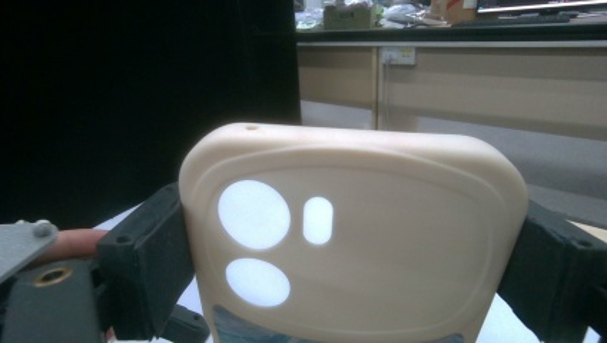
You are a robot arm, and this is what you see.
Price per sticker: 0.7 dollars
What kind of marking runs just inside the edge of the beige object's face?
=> A faint curved outline
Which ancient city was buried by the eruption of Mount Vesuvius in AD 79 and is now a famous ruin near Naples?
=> The city was Pompeii.
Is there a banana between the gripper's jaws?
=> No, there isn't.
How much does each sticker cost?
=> 0.7 dollars
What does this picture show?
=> A beige, rounded object that looks like a phone case with cutouts is held between two dark gripper jaws, with a cluttered surface in the background.
How far is the surface at column 357, row 105 away from the point at column 358, row 242? Use a full sentence.
=> The surface at column 357, row 105 and the point at column 358, row 242 are 1838mm apart.
